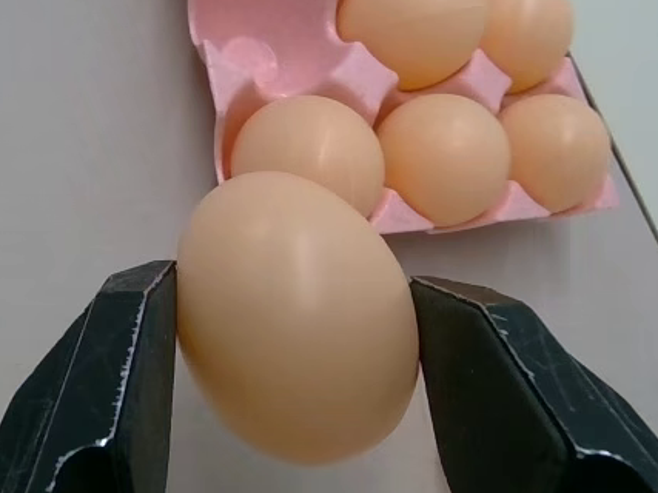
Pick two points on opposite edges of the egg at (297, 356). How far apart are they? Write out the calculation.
True size ≈ 4.7 cm
Edges: (297, 176), (297, 462)
Apparent size = 462 - 176 = 286 px
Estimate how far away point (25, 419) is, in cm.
6.4
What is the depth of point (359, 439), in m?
0.10
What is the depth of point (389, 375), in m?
0.09
